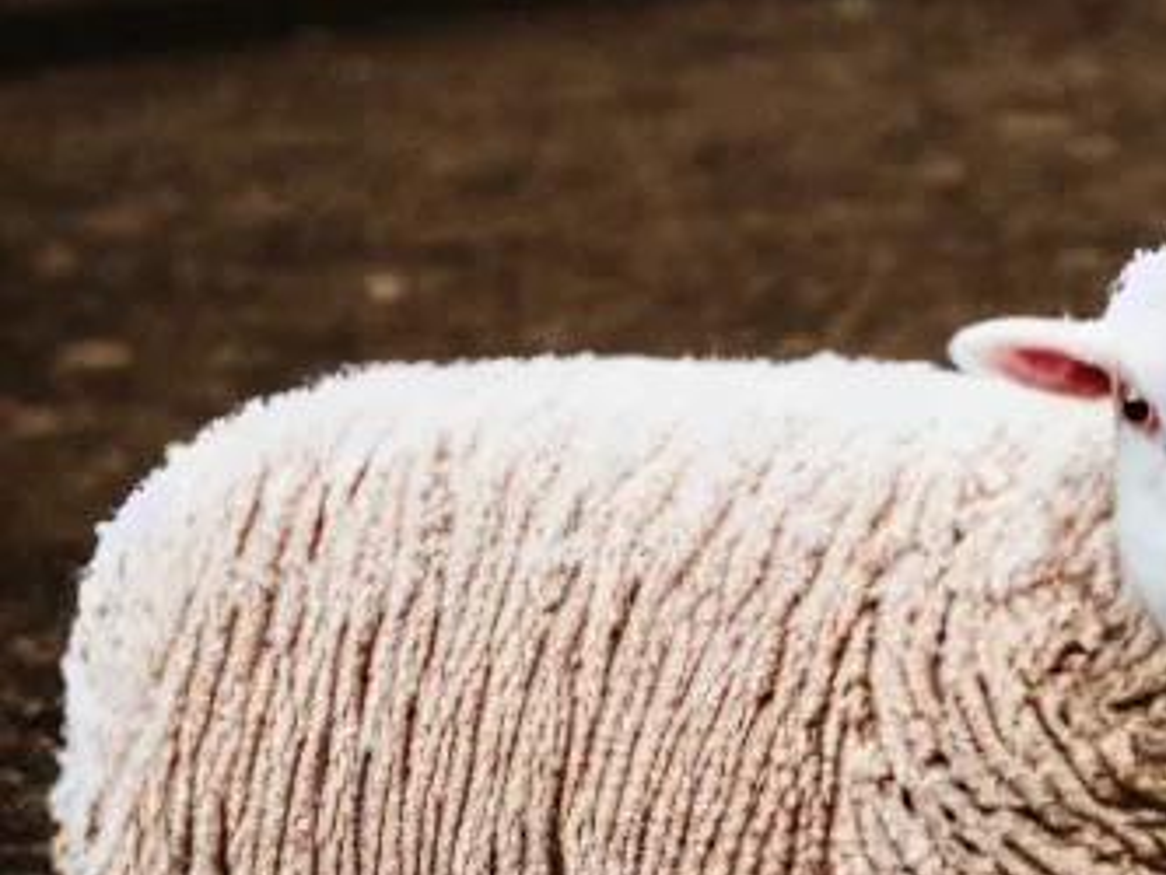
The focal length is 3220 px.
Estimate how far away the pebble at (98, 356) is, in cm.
757.0
